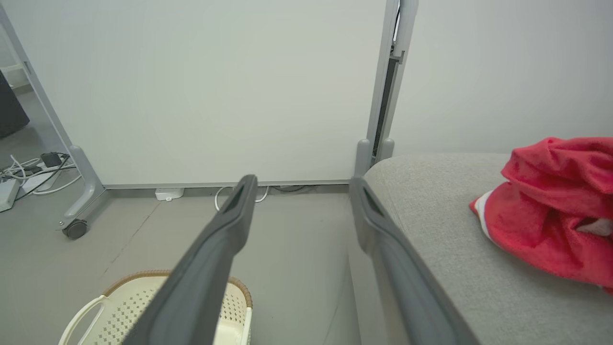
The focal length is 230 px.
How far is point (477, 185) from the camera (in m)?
0.355
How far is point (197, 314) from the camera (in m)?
0.056
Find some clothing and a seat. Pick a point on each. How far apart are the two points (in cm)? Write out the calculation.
Clothing: at (551, 210), depth ≈ 21.8 cm
Seat: at (431, 230), depth ≈ 30.1 cm
Difference in the image plane ≈ 8.8 cm
Depth difference = 30.1 − 21.8 = 8.3 cm
Distance = √(difference in the image plane² + depth difference²) = √(8.8² + 8.3²) = 12.1 cm
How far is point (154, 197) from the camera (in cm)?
89.6
